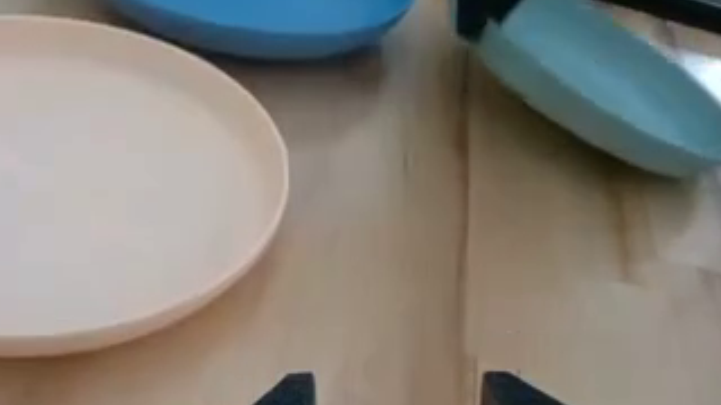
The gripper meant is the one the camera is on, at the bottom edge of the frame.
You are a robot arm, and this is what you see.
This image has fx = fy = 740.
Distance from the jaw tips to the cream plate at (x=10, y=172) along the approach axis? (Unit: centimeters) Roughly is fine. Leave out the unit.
17
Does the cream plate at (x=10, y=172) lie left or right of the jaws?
left
